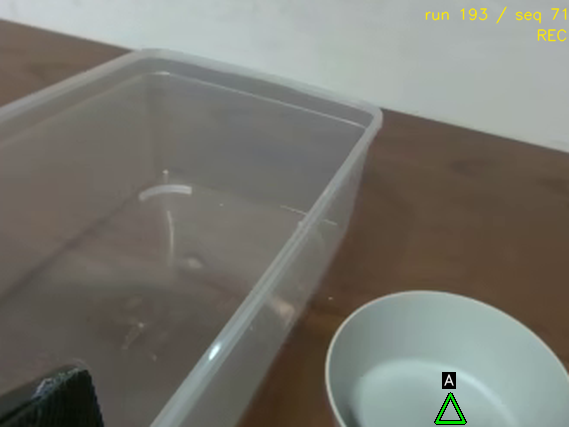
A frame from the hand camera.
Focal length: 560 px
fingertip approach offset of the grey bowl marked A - 16 centimeters
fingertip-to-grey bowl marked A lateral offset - 5 centimeters right
